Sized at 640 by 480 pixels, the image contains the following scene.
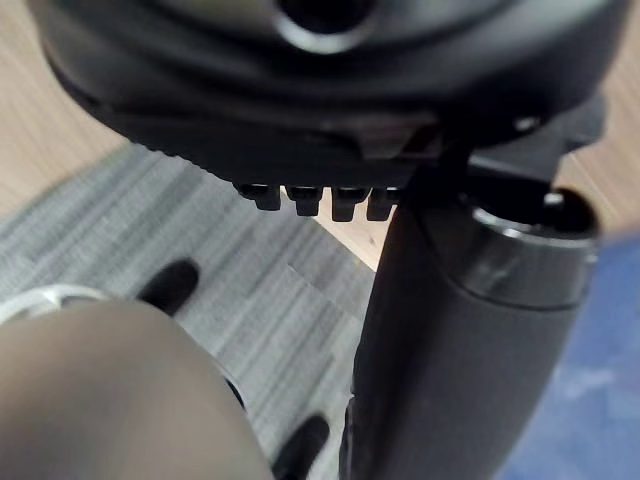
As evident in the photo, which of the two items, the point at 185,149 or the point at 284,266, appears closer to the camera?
the point at 185,149

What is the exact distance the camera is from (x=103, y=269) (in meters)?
0.51

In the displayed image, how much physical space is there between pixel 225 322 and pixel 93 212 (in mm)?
292

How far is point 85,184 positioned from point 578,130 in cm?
65.0

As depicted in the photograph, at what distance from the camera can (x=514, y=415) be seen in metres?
0.05

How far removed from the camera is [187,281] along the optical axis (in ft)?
1.78

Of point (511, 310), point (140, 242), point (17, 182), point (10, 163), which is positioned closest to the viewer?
point (511, 310)

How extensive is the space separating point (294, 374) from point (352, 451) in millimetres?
571

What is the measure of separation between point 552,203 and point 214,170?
66 millimetres

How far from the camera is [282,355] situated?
600 mm

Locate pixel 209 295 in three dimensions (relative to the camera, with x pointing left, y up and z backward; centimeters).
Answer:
(23.0, -7.7, -55.9)

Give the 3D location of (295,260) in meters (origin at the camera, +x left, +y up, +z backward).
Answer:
(0.077, -0.012, -0.623)

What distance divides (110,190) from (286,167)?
596mm

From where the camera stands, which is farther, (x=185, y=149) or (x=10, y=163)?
(x=10, y=163)

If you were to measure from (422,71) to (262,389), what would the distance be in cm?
63.0

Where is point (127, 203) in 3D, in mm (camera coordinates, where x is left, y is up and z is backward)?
(360, 90, -525)

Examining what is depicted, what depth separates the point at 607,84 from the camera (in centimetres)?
25.0

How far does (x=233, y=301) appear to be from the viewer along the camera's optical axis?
57.4cm

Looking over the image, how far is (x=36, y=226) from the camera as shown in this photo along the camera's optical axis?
0.48 m

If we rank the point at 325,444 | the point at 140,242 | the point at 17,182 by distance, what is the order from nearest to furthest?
the point at 17,182
the point at 140,242
the point at 325,444

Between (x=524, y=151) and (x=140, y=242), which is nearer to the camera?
(x=524, y=151)

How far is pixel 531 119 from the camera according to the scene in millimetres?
46

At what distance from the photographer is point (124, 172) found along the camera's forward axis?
1.725 feet
